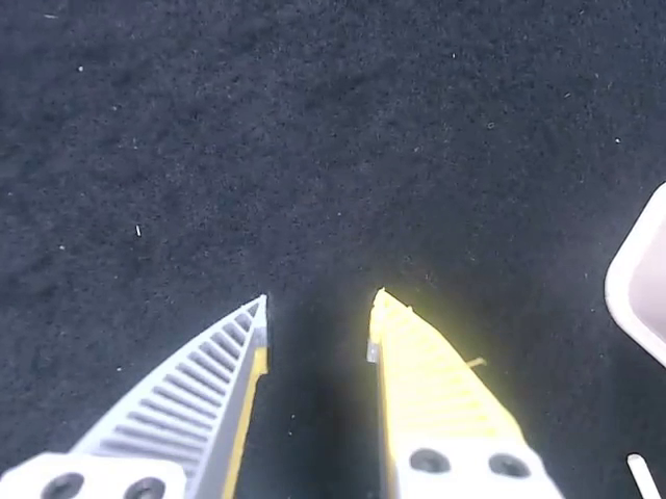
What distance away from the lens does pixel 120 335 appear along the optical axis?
0.474 feet

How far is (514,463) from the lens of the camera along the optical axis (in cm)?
7.6

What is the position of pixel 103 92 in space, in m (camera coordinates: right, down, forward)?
(-0.069, -0.048, 0.150)

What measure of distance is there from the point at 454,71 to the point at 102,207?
0.435ft

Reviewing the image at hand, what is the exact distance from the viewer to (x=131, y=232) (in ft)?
0.48

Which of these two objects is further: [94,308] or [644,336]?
[644,336]

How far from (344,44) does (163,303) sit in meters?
0.11

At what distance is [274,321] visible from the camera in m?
0.15

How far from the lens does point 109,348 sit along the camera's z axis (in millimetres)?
143

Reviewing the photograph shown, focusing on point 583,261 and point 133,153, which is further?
point 583,261

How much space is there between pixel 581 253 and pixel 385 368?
0.12m

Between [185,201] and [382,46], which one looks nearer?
[185,201]

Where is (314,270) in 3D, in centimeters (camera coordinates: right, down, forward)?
(-0.2, 0.9, 15.9)

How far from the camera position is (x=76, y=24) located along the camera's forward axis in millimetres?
151

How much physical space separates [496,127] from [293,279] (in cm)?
9.6

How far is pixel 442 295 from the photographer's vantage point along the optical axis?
168 millimetres

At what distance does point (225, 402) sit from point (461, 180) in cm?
12.1

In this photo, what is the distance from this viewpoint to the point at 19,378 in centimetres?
13.8

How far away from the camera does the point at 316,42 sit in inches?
6.58

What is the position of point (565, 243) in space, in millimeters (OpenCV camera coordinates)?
(93, 0, 181)
